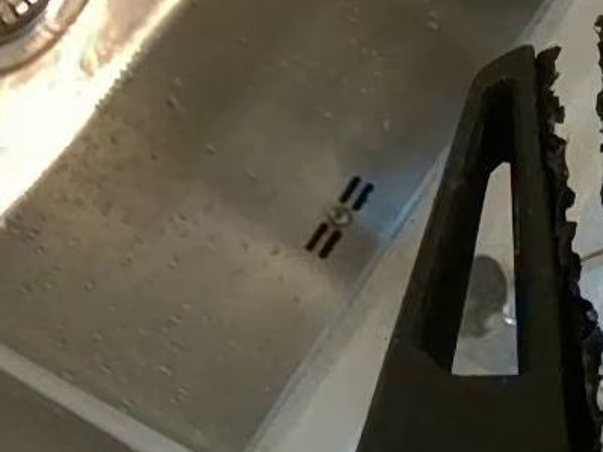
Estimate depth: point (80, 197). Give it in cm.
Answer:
The depth is 57.8 centimeters.
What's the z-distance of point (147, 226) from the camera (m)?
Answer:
I'd say 0.565 meters.
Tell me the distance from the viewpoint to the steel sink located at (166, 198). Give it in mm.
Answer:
Looks like 568 millimeters.
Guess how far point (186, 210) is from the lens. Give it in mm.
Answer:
It's 564 millimeters away.
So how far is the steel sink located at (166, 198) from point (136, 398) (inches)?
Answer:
About 4.3 inches.
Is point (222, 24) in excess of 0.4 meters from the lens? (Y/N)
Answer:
Y
